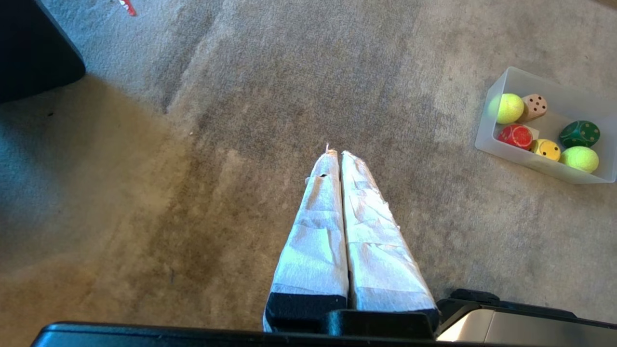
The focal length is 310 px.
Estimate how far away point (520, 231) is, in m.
0.669
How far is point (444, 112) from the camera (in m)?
0.713
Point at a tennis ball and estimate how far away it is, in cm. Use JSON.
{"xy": [579, 157], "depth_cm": 64.9}
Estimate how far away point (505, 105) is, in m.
0.661
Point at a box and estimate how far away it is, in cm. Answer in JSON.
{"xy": [575, 105], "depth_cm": 70.4}
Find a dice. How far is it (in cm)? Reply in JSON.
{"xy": [579, 134], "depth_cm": 66.9}
